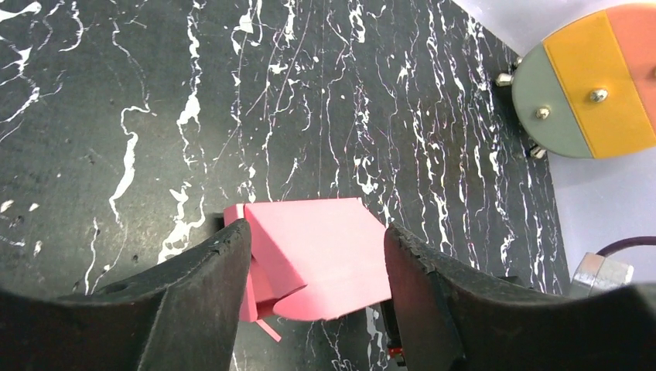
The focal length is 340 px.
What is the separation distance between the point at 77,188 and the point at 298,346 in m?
0.20

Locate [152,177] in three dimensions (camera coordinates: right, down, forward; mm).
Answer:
(-120, -8, 234)

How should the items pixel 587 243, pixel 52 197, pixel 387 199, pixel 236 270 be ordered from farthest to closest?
pixel 587 243 > pixel 387 199 > pixel 52 197 > pixel 236 270

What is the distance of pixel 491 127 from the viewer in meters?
0.57

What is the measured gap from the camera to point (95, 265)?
0.670ft

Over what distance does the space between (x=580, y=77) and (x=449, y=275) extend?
600 millimetres

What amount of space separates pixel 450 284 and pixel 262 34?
30.8 centimetres

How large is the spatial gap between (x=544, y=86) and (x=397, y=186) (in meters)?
0.37

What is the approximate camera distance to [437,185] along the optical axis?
0.44 m

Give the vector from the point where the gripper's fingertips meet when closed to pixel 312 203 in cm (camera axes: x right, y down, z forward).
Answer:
(-0.5, -0.5, 13.0)

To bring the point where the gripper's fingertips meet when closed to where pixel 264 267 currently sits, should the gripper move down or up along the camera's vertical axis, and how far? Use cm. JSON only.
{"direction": "down", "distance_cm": 3.2}

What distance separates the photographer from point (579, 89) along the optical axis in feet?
1.72

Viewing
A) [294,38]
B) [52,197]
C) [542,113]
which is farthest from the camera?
[542,113]

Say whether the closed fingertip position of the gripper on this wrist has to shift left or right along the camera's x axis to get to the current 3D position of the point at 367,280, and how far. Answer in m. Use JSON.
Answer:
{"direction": "right", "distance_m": 0.032}

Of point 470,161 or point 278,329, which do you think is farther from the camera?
point 470,161

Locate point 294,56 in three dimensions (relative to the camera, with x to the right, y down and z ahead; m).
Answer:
(-0.028, -0.134, 0.338)

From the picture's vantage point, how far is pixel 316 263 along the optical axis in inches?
8.31

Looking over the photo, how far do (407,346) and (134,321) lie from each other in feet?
0.28

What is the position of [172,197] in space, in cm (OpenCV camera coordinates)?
(-10.8, 0.6, 23.9)

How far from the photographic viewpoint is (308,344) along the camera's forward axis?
0.913 feet

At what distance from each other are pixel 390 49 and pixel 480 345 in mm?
440

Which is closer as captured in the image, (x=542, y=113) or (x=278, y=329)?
(x=278, y=329)

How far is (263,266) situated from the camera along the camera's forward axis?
21.1cm

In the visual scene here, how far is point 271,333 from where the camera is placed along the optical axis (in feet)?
0.86

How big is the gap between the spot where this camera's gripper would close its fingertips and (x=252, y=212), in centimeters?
9.5

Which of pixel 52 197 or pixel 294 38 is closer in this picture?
pixel 52 197

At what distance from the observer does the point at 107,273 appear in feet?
0.68
